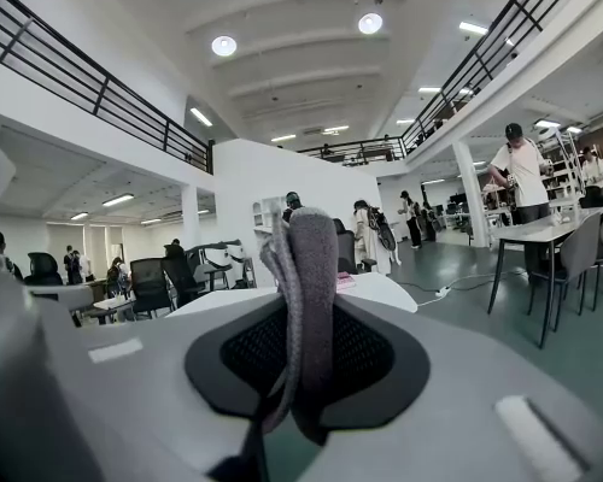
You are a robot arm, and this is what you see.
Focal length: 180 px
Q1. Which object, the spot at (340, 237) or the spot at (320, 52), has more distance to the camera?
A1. the spot at (320, 52)

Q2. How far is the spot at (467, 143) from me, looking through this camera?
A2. 8.8 feet

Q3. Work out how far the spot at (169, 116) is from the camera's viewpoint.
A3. 9.7 feet

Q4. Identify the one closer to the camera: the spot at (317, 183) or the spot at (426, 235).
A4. the spot at (317, 183)

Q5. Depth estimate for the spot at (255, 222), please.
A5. 13.3 feet

